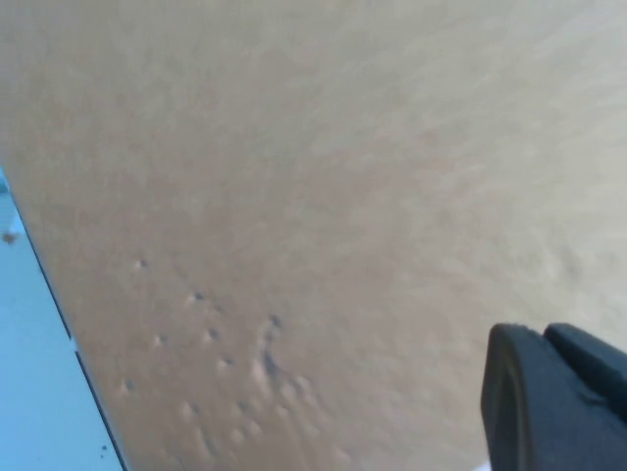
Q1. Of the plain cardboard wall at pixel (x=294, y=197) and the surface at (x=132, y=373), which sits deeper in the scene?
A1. The plain cardboard wall at pixel (x=294, y=197).

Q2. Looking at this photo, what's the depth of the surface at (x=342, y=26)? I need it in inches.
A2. ~8.7 in.

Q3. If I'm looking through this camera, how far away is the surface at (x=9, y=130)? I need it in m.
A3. ~0.181 m.

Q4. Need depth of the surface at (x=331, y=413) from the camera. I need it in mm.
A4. ~158 mm.

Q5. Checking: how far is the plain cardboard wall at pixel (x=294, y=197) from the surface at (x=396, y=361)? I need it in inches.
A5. ~2.3 in.

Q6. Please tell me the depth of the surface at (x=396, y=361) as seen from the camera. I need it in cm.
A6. ~16.6 cm.

